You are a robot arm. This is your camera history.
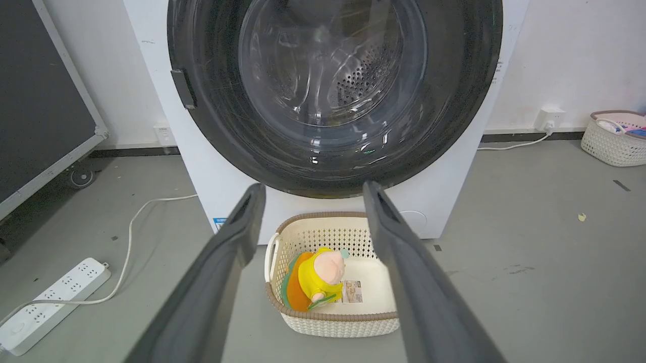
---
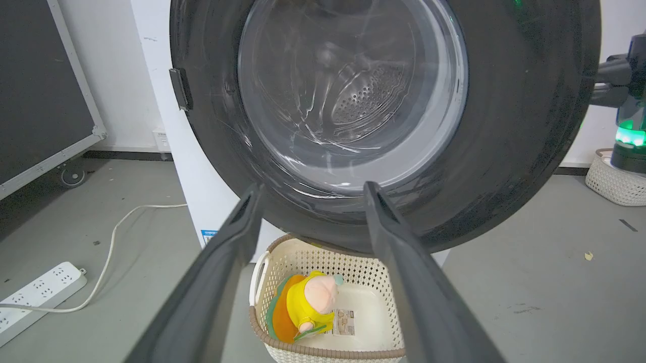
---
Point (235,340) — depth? 50.0 centimetres
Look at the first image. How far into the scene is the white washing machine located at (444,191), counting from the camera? 56.6 centimetres
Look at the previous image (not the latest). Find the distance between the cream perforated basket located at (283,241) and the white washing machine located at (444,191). 39.2 centimetres
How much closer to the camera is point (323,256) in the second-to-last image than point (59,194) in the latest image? 39.9 centimetres
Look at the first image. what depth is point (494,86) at 41.9 centimetres
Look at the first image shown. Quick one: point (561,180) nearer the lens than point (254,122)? nope
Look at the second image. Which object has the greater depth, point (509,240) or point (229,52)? point (509,240)
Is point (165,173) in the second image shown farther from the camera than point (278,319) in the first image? yep
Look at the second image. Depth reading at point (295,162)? 47.7 centimetres
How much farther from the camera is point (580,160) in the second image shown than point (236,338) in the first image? 53.1 centimetres
